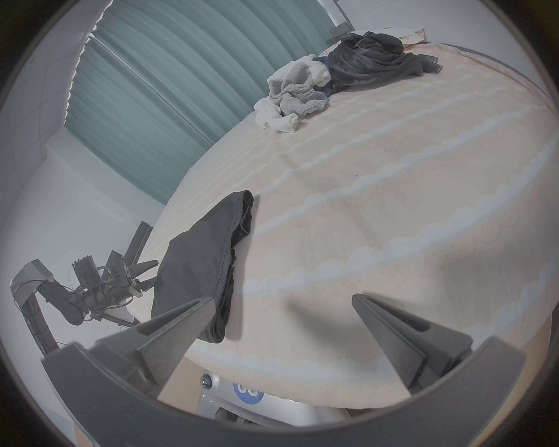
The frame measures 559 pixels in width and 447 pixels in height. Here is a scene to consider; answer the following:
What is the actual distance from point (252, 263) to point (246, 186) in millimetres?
169

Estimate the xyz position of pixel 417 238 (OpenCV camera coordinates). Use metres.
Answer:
(0.100, 0.011, 0.085)

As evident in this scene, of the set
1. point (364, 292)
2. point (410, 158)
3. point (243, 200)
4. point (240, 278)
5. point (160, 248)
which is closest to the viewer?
point (364, 292)

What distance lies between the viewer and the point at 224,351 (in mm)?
129

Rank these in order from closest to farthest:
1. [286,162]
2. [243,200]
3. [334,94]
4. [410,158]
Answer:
[410,158] < [243,200] < [286,162] < [334,94]

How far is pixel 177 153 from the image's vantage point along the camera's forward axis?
5.226 feet

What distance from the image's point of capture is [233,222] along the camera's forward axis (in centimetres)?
19.5

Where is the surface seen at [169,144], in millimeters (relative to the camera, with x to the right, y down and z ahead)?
(-1356, -984, 1481)

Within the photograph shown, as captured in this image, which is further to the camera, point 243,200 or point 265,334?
point 243,200

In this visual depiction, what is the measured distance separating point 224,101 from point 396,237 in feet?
5.750

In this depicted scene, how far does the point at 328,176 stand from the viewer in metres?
0.170

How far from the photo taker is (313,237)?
0.141 metres

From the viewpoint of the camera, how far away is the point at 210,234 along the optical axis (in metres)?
0.214

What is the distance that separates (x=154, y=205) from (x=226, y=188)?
270.1cm

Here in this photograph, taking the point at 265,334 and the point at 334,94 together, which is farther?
the point at 334,94

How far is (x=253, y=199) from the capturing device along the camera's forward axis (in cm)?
23.9

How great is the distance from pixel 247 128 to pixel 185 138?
1350 mm

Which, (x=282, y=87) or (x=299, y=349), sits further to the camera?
(x=282, y=87)

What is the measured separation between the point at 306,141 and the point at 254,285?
0.243 metres

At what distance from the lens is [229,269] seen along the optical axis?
0.164 m

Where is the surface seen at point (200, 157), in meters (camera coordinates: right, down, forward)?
(-0.989, -0.843, 1.677)

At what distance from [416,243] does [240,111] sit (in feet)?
5.686

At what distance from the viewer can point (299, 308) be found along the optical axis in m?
0.113
